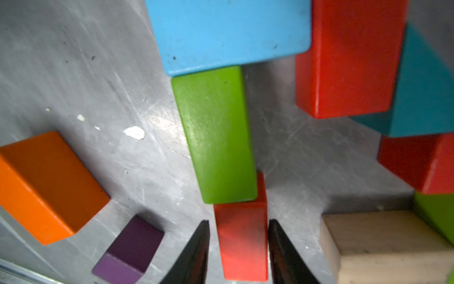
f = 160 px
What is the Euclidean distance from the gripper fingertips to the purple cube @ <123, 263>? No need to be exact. Around 0.08 metres
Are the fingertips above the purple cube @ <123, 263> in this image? Yes
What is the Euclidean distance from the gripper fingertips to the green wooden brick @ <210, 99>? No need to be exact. Around 0.07 metres
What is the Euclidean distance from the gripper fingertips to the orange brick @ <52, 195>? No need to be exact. Around 0.11 metres
